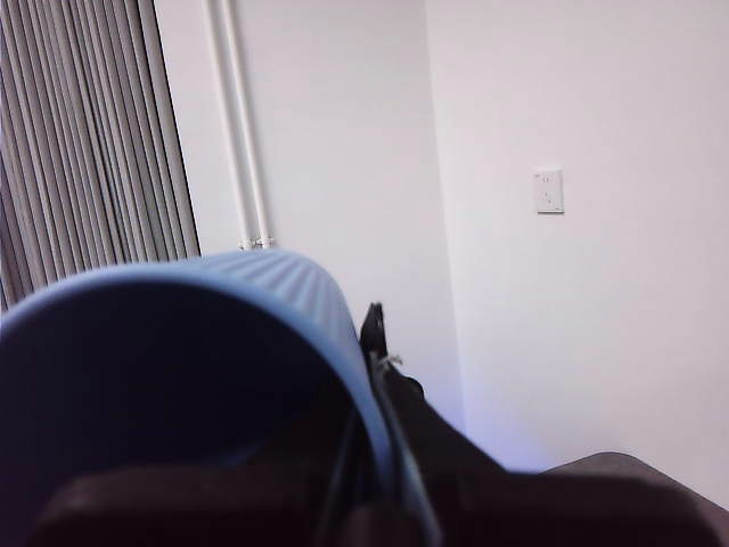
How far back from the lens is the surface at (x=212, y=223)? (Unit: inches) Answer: Somewhere near 59.2 inches.
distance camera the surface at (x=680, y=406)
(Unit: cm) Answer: 86.0 centimetres or so.
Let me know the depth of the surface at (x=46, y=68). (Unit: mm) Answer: It's roughly 1560 millimetres from the lens.
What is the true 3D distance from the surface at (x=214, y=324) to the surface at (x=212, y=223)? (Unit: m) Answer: About 1.407 metres.
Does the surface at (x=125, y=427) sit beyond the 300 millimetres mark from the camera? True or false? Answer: False
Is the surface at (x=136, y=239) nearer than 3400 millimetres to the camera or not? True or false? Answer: True
